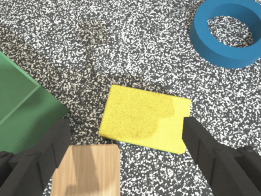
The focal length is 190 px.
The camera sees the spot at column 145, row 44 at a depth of 280 millimetres.
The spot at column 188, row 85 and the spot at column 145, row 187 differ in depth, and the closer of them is the spot at column 145, row 187.
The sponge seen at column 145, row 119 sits 216 millimetres from the camera.
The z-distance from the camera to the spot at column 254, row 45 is 249 millimetres.
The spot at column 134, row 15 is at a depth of 299 millimetres.
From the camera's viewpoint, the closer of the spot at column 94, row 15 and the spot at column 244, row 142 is the spot at column 244, row 142.
